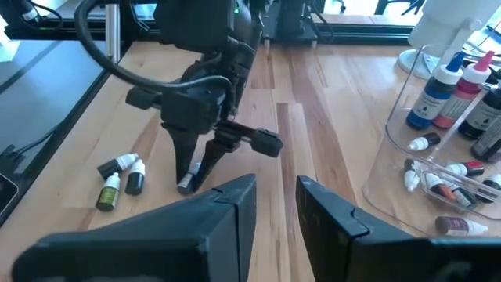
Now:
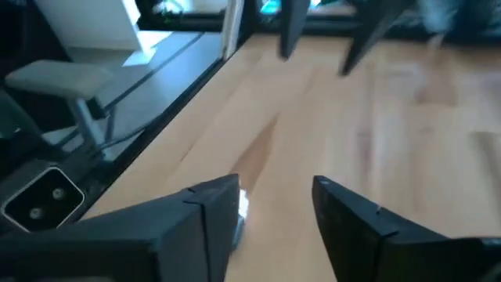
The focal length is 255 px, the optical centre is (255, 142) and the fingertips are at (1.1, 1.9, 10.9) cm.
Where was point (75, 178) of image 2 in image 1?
[7, 175]
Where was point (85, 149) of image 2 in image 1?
[9, 153]
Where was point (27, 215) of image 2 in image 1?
out of view
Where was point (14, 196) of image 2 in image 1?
out of view
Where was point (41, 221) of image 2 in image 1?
out of view
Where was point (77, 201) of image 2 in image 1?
[13, 191]
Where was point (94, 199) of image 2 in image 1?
[24, 190]
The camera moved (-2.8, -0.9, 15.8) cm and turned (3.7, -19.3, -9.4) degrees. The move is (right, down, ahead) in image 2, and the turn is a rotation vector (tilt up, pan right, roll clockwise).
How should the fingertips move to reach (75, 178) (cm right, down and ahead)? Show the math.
In image 1: (7, 175)
Lens distortion: small
With the camera's turn undone = (7, 175) rotated by (-3.7, 19.3, 9.4) degrees = (133, 157)
Disparity in x = 133 - 75 = 58 px
Pixels from centre = 133 - 255 = -122 px
Depth = (focal length × move right - pixels from centre × move ahead) / disparity = (255 × (-2.8) - (-122) × 15.8) / 58 = (-714 - (-1927.6)) / 58 = 1213.6 / 58 = 20.9 cm
Right of the camera ≈ -14.9 cm
Down from the camera ≈ 3.0 cm
From the fingertips = (right, down, depth) - fingertips = (-14.9, 3.0, 20.9) - (1.1, 1.9, 10.9) = (-16.0, 1.1, 10.0) cm
Between the fingers? no
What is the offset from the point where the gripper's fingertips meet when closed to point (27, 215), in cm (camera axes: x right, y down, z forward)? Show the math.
In image 1: out of view, so can't triangulate
Depth by eye ≈ 18.1 cm
Right of the camera ≈ -16.4 cm
Down from the camera ≈ 5.2 cm
From the fingertips = (right, down, depth) - fingertips = (-16.4, 5.2, 18.1) - (1.1, 1.9, 10.9) = (-17.5, 3.3, 7.2) cm
Between the fingers? no
